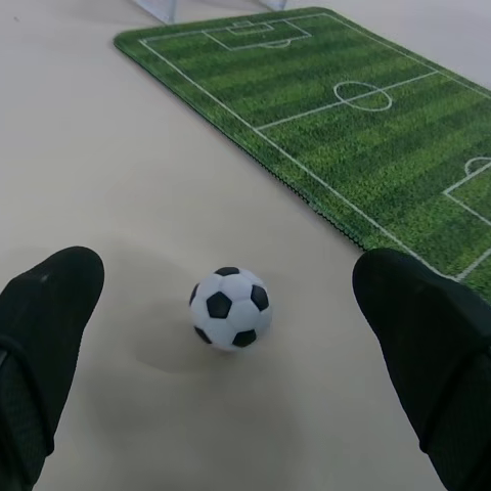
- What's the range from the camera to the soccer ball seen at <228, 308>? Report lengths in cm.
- It's 11 centimetres away.
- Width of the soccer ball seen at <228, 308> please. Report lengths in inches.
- The soccer ball seen at <228, 308>: about 1 inch.
